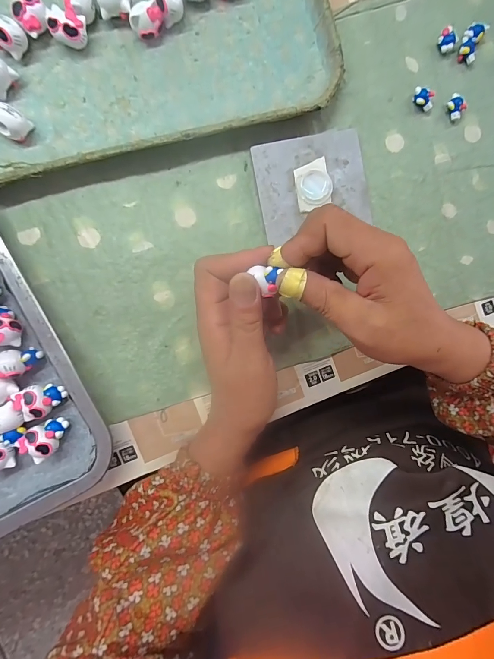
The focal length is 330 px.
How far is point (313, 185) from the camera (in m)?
0.290
